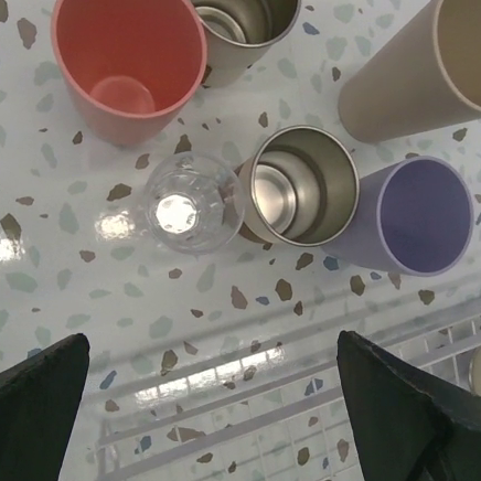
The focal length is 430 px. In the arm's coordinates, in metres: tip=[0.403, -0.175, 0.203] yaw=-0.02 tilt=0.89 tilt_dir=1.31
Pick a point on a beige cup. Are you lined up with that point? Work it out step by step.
Beige cup: pixel (462, 63)
Going straight down, the gripper lands at: (153, 302)
Offset right in the image ≈ 0.214 m
Offset up in the image ≈ 0.177 m
Image right, in the arm's axes = (cos(yaw), sin(yaw)) = (cos(-0.02), sin(-0.02)) = (1.000, -0.020)
Image up, in the arm's axes = (-sin(yaw), cos(yaw)) = (0.020, 1.000)
Move = offset right * image right + offset up * image up = 0.214 * (1.000, -0.020) + 0.177 * (0.020, 1.000) = (0.218, 0.173) m
Goal = tip + move = (0.403, -0.175) + (0.218, 0.173) = (0.621, -0.002) m
Distance to move = sqrt(0.218^2 + 0.173^2) = 0.278 m
Lined up (within 0.02 m)? 0.278 >= 0.02, so no
